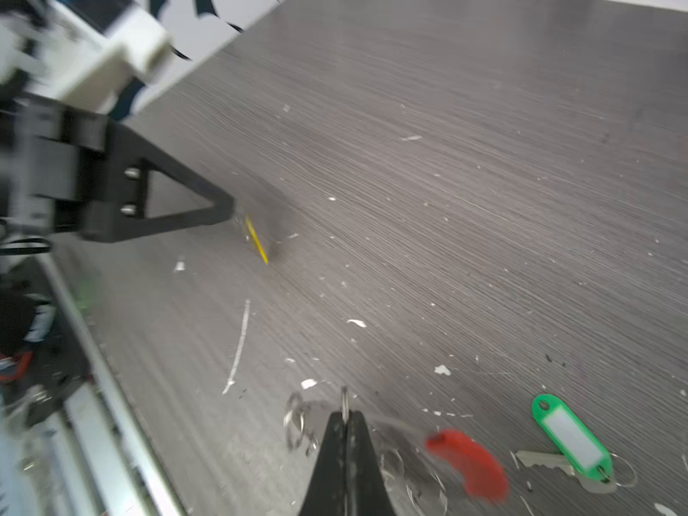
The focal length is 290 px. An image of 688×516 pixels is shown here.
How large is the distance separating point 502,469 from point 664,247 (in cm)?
21.2

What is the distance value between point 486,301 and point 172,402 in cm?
27.7

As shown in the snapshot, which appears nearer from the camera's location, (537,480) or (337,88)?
(537,480)

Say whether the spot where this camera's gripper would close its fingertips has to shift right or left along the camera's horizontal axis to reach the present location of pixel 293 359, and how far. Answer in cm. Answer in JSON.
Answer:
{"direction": "left", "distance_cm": 4.3}

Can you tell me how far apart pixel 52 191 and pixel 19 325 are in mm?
212

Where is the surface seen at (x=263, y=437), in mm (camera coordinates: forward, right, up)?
(221, -61, -130)

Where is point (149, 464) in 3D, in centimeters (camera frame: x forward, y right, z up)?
(22.7, -15.3, -15.3)

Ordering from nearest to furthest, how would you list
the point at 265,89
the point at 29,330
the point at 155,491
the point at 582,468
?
the point at 582,468 < the point at 155,491 < the point at 29,330 < the point at 265,89

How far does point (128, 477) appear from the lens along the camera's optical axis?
0.225 meters

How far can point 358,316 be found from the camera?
0.250 meters

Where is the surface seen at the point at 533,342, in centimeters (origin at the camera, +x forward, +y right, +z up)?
(21.6, 14.3, -6.0)

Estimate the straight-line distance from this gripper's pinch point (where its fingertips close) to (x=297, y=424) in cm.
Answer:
14.8

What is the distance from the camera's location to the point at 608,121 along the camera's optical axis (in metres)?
0.298

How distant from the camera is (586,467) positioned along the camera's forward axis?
174mm

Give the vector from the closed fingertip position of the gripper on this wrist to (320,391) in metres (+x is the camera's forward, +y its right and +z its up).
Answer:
(0.134, -0.019, -0.048)

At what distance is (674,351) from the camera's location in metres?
0.197

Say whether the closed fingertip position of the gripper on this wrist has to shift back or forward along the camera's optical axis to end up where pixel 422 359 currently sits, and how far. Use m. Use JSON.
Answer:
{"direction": "forward", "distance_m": 0.131}

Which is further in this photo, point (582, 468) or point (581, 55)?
point (581, 55)

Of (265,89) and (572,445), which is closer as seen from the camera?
(572,445)

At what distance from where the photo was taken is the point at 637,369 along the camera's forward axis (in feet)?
0.644

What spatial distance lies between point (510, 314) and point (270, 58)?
50.5cm

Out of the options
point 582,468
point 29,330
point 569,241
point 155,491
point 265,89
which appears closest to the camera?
point 582,468

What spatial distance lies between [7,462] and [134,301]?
150mm

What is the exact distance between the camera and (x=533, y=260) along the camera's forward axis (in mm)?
245

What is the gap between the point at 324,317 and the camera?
0.256m

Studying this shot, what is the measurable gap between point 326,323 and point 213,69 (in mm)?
486

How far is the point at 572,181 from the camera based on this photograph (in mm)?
273
